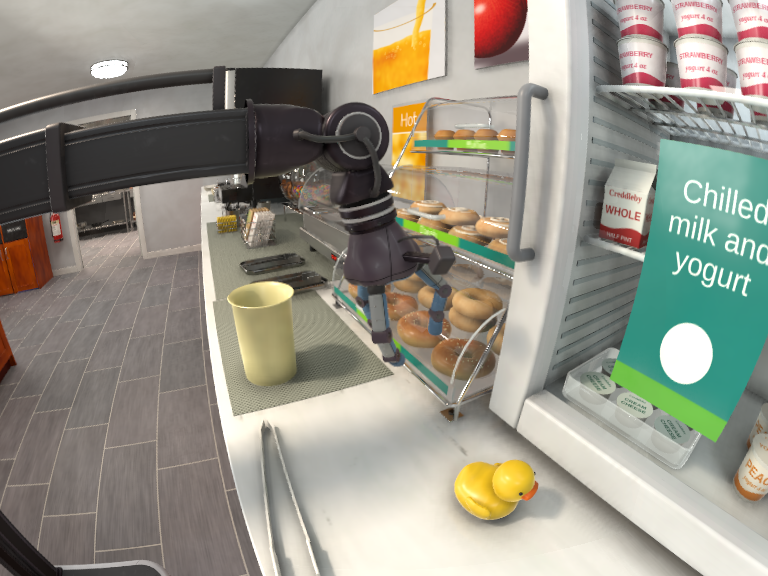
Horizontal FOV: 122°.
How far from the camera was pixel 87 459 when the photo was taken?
3.952ft

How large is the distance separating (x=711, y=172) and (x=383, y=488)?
0.443 meters

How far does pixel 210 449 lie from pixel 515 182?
1.715 meters

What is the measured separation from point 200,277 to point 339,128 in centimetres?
389.8

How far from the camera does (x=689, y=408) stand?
22.2 centimetres

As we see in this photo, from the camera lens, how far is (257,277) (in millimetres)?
1002

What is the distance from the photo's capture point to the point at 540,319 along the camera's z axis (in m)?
0.361

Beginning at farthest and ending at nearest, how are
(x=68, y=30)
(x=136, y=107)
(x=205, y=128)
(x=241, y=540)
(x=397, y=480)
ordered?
(x=136, y=107) → (x=68, y=30) → (x=241, y=540) → (x=397, y=480) → (x=205, y=128)

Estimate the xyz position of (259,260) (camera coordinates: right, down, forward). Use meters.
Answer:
(-0.408, -0.090, 1.129)

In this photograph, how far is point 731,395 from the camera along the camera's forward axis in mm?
185

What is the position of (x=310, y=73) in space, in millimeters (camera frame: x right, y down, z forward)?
(-423, -1233, 1784)

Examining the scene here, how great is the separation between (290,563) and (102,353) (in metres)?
2.731

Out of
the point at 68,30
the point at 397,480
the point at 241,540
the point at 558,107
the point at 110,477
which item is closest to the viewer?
the point at 558,107

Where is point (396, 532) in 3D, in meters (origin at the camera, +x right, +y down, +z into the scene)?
(0.013, 0.250, 0.308)

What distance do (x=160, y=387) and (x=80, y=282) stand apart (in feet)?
9.989

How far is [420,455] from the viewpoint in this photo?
41.4cm

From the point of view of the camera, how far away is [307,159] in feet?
1.019

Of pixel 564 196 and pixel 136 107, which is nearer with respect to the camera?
pixel 564 196

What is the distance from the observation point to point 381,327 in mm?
373

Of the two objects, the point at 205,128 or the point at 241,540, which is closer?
the point at 205,128

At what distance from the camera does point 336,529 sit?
30.9cm

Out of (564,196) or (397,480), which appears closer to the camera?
(564,196)

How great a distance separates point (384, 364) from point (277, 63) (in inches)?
138.13
